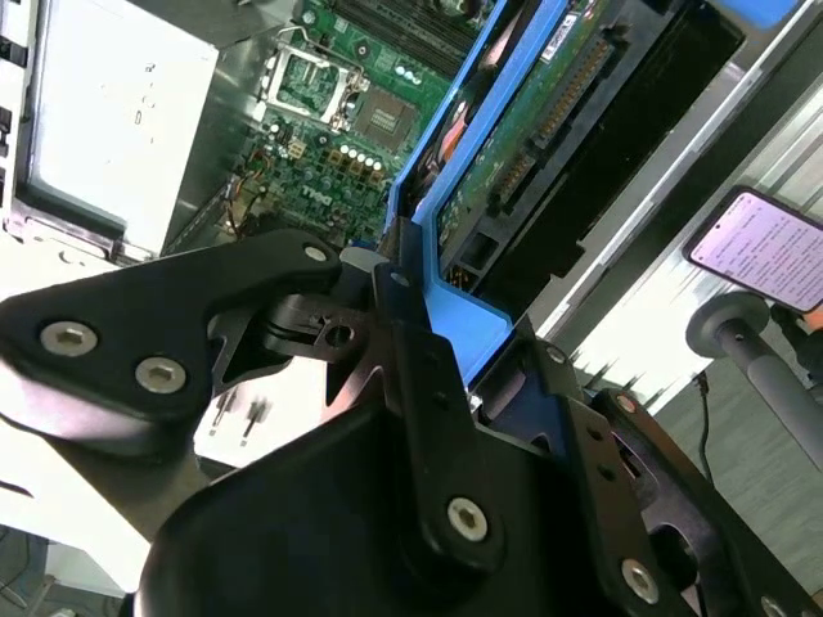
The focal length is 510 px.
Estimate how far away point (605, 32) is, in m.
0.108
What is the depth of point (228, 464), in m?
0.655
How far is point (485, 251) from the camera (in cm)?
13.2
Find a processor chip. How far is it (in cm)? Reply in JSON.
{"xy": [383, 121], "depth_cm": 40.0}
